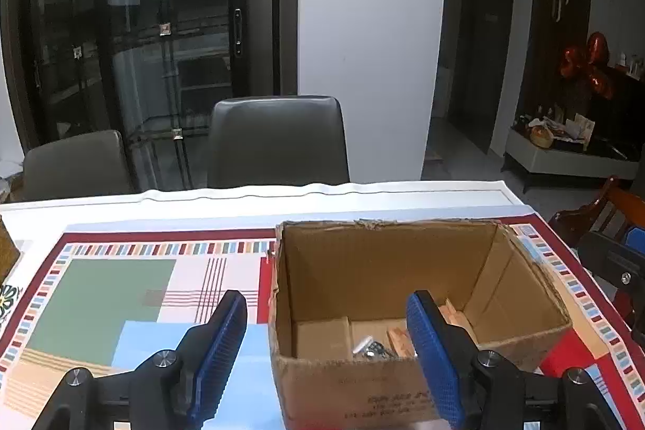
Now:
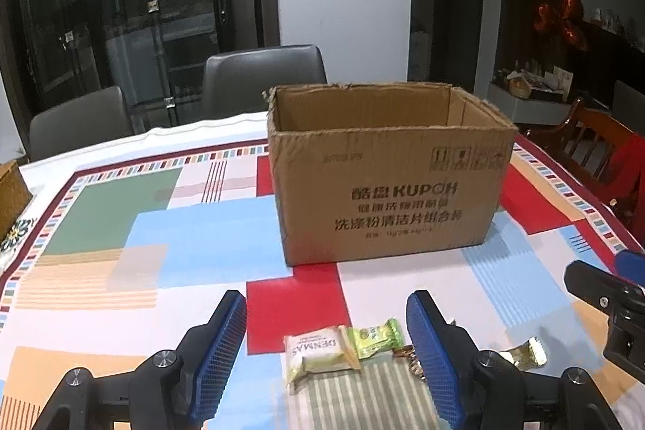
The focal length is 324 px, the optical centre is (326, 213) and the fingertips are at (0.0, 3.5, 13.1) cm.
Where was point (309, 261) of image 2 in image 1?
[312, 429]
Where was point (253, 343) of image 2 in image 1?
out of view
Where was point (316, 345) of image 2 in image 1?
out of view
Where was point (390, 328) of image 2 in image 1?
out of view
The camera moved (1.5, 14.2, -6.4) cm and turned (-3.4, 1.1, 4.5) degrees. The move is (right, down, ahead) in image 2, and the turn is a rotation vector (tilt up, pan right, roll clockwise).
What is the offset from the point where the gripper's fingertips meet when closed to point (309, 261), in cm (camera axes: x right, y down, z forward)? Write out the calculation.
Match in image 1: (312, 429)
Lens distortion: too large to triangulate
Depth by eye ≈ 33.2 cm
Right of the camera = (x − centre x) × depth / focal length = (309 − 326) × 33.2 / 324 = -1.7 cm
Down from the camera = (y − centre y) × depth / focal length = (261 − 213) × 33.2 / 324 = 4.9 cm
Offset = (right, down, depth) − fingertips = (-1.7, 4.9, 33.2) − (0.0, 3.5, 13.1) = (-1.7, 1.4, 20.1) cm
Would closing now pinch that exact spot? no
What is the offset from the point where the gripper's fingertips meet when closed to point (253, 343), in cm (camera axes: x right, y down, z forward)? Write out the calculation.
Match in image 1: out of view, so can't triangulate
Depth by eye ≈ 26.7 cm
Right of the camera ≈ -6.5 cm
Down from the camera ≈ 11.5 cm
Offset = (right, down, depth) − fingertips = (-6.5, 11.5, 26.7) − (0.0, 3.5, 13.1) = (-6.5, 8.0, 13.6) cm
Would closing now pinch that exact spot? no
